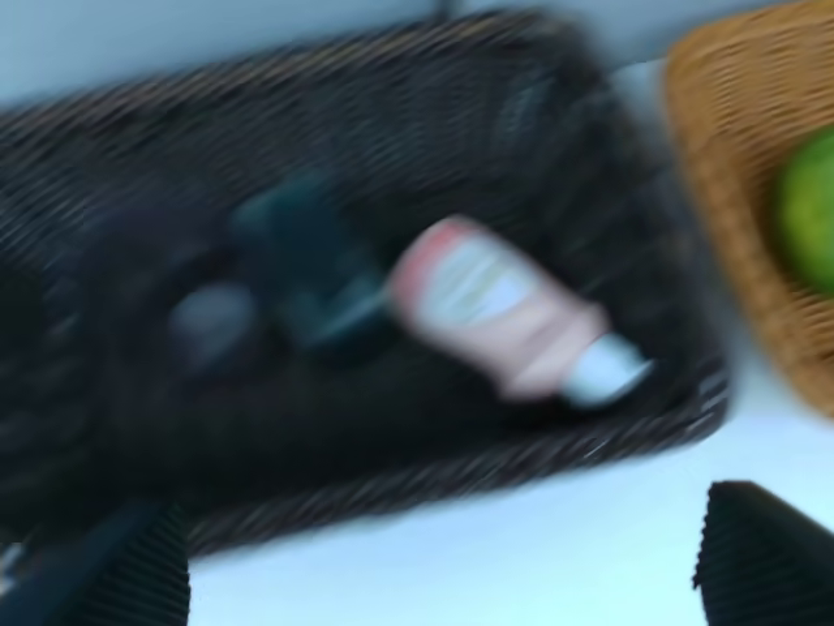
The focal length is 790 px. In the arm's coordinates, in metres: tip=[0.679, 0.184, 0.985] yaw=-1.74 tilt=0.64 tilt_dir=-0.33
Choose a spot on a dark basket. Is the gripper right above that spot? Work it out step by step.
Dark basket: at (431, 470)
Going straight down, the gripper lands at: (382, 507)
Error right in the image ~ 0.017 m
Error up in the image ~ 0.012 m
Image right, in the arm's axes = (cos(yaw), sin(yaw)) = (cos(-1.74), sin(-1.74)) = (-0.168, -0.986)
Image up, in the arm's axes = (-sin(yaw), cos(yaw)) = (0.986, -0.168)
Move = error right * image right + error up * image up = 0.017 * (-0.168, -0.986) + 0.012 * (0.986, -0.168) = (0.009, -0.019) m
Target = tip + move = (0.679, 0.184) + (0.009, -0.019) = (0.688, 0.165) m
Length of the move = sqrt(0.009**2 + (-0.019)**2) = 0.021 m
Lined up (within 0.02 m)? 0.021 >= 0.02, so no
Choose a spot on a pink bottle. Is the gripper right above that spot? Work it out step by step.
Pink bottle: at (502, 313)
Going straight down, the gripper lands at: (382, 507)
Error right in the image ~ 0.053 m
Error up in the image ~ 0.079 m
Image right, in the arm's axes = (cos(yaw), sin(yaw)) = (cos(-1.74), sin(-1.74)) = (-0.168, -0.986)
Image up, in the arm's axes = (-sin(yaw), cos(yaw)) = (0.986, -0.168)
Move = error right * image right + error up * image up = 0.053 * (-0.168, -0.986) + 0.079 * (0.986, -0.168) = (0.069, -0.066) m
Target = tip + move = (0.679, 0.184) + (0.069, -0.066) = (0.748, 0.118) m
Length of the move = sqrt(0.069**2 + (-0.066)**2) = 0.095 m
Lined up (within 0.02 m)? 0.095 >= 0.02, so no
